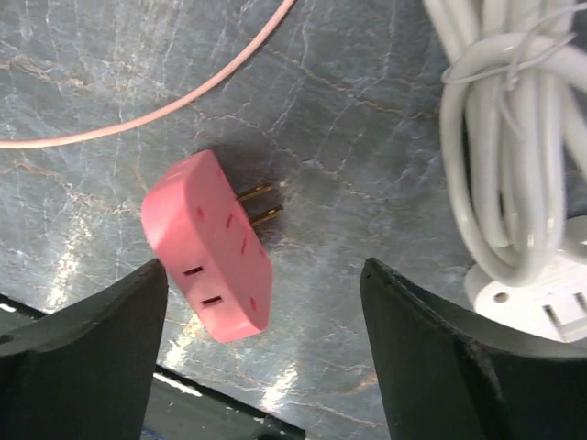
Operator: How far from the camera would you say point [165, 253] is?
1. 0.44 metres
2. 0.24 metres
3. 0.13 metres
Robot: 3
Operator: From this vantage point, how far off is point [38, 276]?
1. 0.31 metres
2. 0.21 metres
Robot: 2
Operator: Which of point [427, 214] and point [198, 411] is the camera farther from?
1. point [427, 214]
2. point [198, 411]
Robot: 2
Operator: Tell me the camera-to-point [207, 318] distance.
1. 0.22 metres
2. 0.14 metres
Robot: 2
